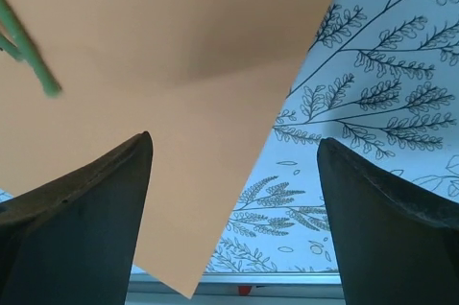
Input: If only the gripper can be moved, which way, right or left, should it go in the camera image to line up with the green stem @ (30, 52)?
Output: Left
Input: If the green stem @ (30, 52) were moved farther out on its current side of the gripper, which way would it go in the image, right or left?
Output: Left
